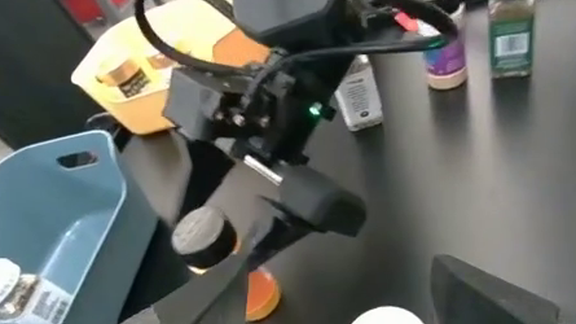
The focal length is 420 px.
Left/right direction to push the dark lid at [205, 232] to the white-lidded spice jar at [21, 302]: left.
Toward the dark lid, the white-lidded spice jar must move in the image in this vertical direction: up.
